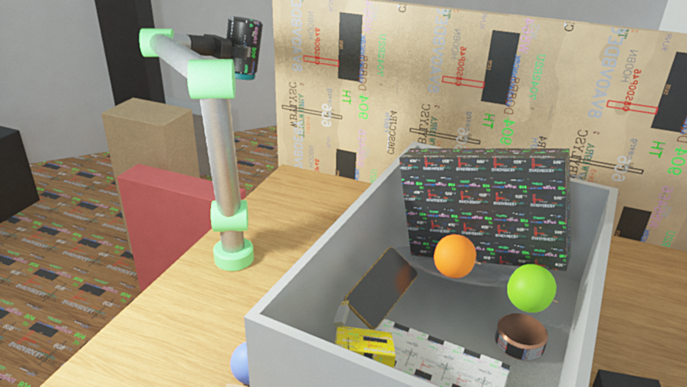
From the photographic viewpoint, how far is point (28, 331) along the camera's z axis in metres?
2.100

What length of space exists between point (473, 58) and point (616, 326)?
610 mm

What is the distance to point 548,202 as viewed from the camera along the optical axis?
2.906 feet

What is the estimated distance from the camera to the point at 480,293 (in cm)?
106.9

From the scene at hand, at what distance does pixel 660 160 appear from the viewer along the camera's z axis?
1.145 meters

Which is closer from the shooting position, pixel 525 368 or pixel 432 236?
pixel 525 368

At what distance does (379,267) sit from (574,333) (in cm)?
32.0

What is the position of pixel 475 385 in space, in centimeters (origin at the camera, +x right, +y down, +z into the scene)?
(19.1, 27.7, 79.0)

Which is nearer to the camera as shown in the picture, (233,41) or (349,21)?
(349,21)

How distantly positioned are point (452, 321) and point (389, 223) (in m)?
0.228

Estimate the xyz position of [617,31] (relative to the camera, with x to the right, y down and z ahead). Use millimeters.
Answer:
(533, -316, 1064)

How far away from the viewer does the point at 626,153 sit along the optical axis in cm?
116.5

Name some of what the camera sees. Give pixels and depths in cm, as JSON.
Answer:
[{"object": "jar", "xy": [247, 38], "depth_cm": 136.5}, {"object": "plug", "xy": [342, 314], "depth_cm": 79.7}, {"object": "can", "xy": [521, 336], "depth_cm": 92.4}, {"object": "box", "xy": [367, 344], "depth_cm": 75.0}]

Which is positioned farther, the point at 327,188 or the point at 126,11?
the point at 126,11

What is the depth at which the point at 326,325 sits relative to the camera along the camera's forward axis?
0.925 m

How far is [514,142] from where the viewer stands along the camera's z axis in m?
1.245

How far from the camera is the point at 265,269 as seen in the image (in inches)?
44.01

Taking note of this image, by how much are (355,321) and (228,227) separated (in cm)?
30.6
